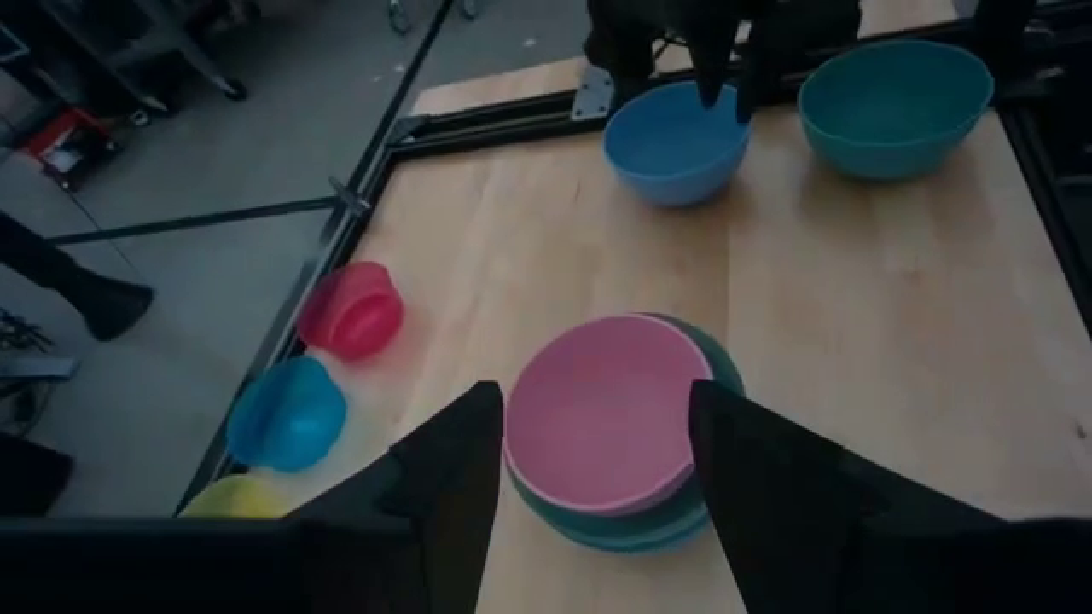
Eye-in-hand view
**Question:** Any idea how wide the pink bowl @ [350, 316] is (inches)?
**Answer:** Approx. 4.5 inches

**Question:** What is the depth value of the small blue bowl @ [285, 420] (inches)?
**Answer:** Approx. 23.0 inches

